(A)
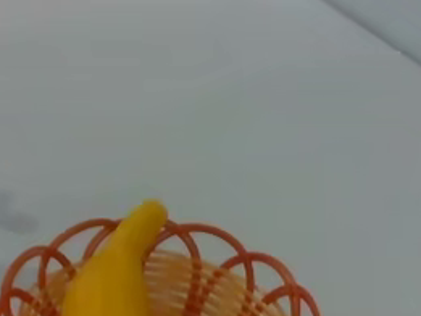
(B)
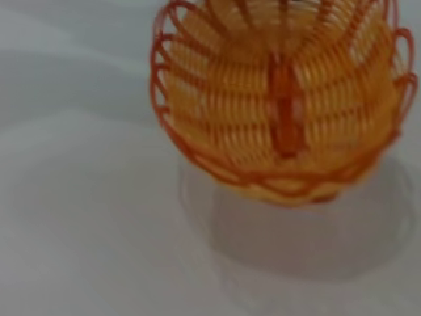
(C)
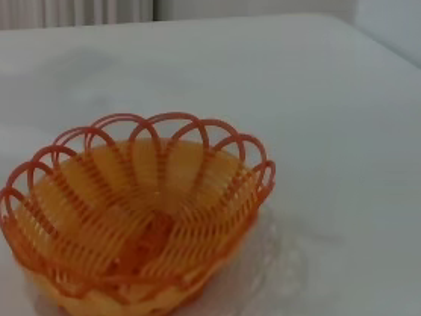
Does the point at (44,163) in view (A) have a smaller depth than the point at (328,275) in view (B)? no
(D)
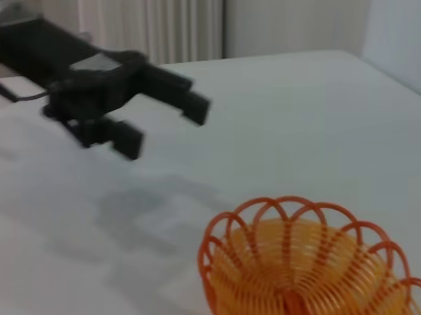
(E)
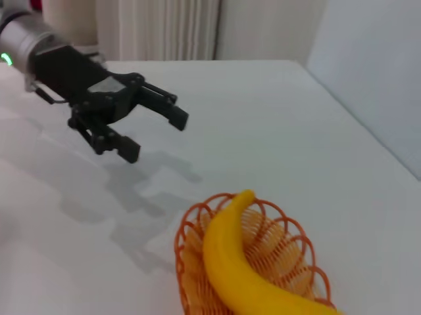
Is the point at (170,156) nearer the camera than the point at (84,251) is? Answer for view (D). no
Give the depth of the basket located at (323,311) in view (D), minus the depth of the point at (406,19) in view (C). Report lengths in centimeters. -40.2 cm
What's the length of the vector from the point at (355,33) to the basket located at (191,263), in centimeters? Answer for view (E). roughly 47.4 cm
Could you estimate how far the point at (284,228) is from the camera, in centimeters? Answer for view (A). roughly 49.1 cm
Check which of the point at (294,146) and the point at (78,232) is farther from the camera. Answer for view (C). the point at (294,146)
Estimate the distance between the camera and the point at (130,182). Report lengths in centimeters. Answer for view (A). roughly 51.9 cm
